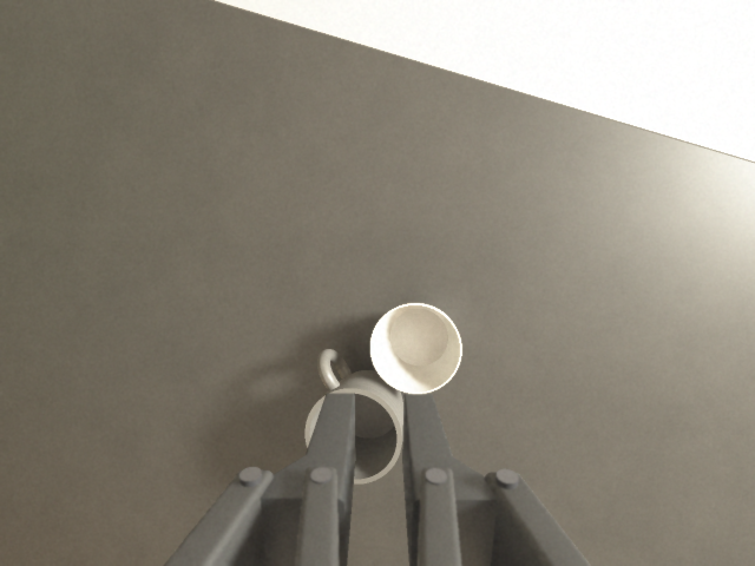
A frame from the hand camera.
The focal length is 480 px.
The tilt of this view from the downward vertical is 9 deg.
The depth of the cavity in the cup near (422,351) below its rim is 44 mm.
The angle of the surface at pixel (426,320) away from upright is 90 deg.
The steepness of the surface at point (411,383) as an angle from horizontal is 81 deg.
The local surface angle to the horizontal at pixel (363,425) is 0 deg.
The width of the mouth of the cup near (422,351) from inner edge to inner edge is 66 mm.
